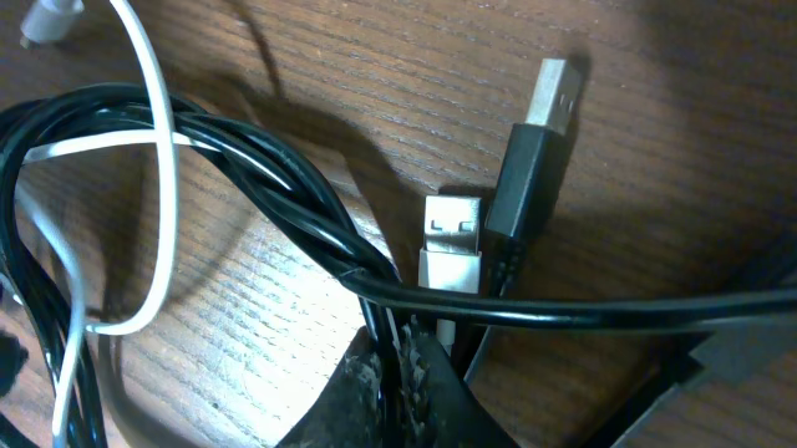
> Toward the white plug at (42, 24) in the image: is the grey metal USB plug at (450, 265) moved up or down?
a) up
b) down
a) up
> Pretend the robot grabs the grey metal USB plug at (450, 265) and brings it to the white plug at (42, 24). Does the gripper carry it left or right in the frame?
a) left
b) right
a) left
> Would a 40 mm forward shift leave the gripper's fingertips beyond the white plug at (42, 24)?
a) Yes
b) No
b) No
